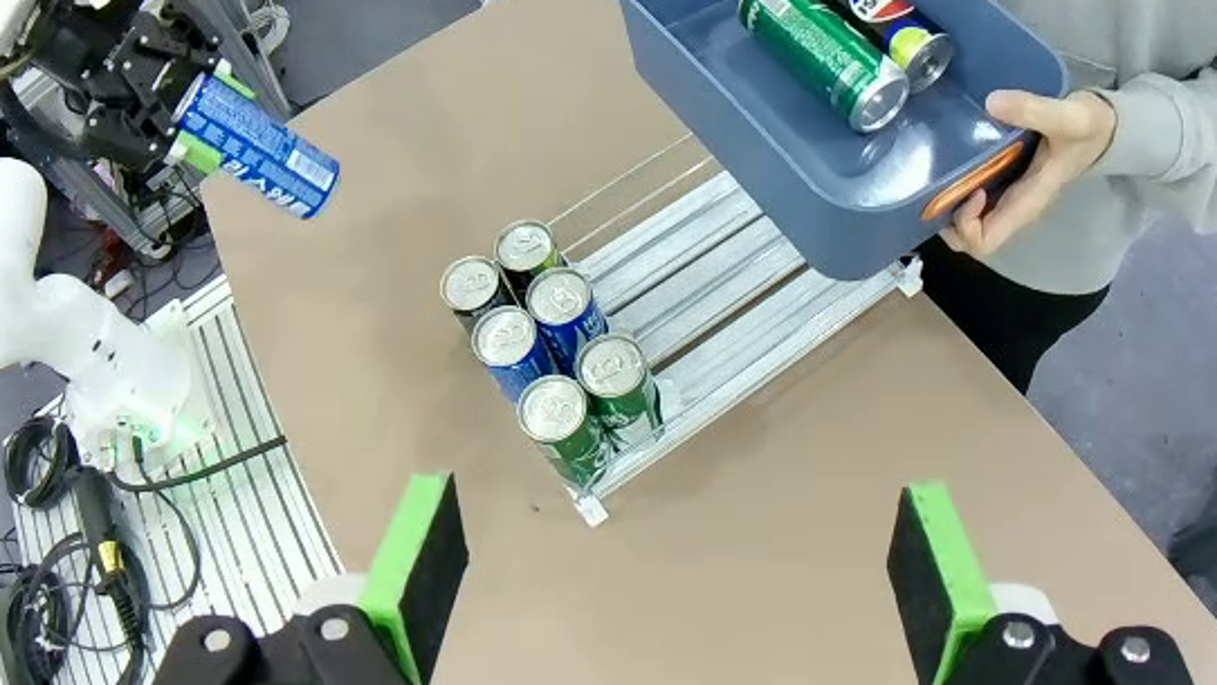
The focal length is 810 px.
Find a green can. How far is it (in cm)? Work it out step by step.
Location: (557, 421)
Opposite edges: (541, 451), (589, 411)
Span in the image = sqrt((589 - 541)^2 + (451 - 411)^2) = 62 px
Physical span: about 4.7 cm
Distance from the camera = focal length * physical span / span in the image = 810 * 4.7 / 62 = 61.4 cm
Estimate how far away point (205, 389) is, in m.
0.942
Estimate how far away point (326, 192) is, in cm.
55.5
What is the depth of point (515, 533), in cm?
67.8
